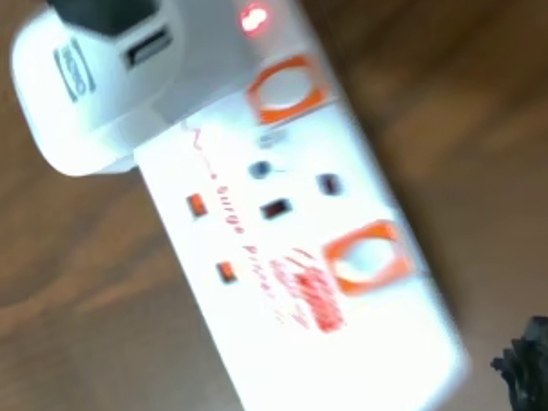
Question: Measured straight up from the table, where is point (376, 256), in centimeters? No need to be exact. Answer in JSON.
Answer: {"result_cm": 2}

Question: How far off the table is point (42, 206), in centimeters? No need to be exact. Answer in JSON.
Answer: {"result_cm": 0}

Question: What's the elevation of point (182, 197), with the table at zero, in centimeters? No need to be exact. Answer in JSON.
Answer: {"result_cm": 3}

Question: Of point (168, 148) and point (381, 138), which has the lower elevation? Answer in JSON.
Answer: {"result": "point (381, 138)"}

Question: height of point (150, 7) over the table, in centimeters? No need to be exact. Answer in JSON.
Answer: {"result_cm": 6}

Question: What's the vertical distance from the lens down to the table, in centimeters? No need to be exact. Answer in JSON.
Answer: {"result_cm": 20}

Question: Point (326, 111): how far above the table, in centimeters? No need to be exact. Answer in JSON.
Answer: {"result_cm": 2}

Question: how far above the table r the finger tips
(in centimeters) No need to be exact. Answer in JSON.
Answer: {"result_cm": 11}

